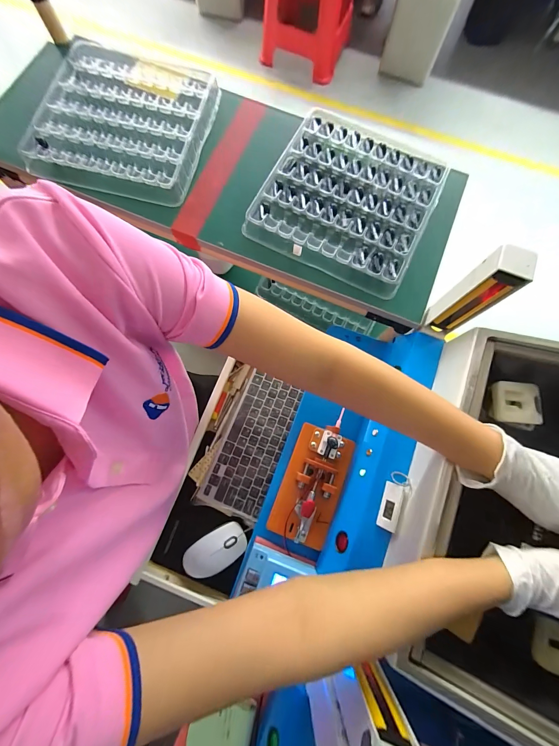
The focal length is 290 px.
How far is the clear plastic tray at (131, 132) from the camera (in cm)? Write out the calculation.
Edges: (39, 102), (203, 147)
Real size ~ 28.1 cm
Size in the image = sqrt((203 - 39)**2 + (147 - 102)**2) = 170 px
Distance = focal length * real size / size in the image = 290 * 28.1 / 170 = 47.9 cm
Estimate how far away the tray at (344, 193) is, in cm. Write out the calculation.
Edges: (272, 168), (422, 235)
Real size ~ 25.8 cm
Size in the image = sqrt((422 - 272)**2 + (235 - 168)**2) = 164 px
Distance = focal length * real size / size in the image = 290 * 25.8 / 164 = 45.6 cm
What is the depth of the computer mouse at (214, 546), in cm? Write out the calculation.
Edges: (185, 572), (244, 532)
Real size ~ 12.0 cm
Size in the image = sqrt((244 - 185)**2 + (572 - 532)**2) = 71 px
Distance = focal length * real size / size in the image = 290 * 12.0 / 71 = 49.0 cm
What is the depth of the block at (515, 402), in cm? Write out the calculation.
Edges: (488, 406), (541, 406)
Real size ~ 6.7 cm
Size in the image = 541 - 488 = 53 px
Distance = focal length * real size / size in the image = 290 * 6.7 / 53 = 36.7 cm
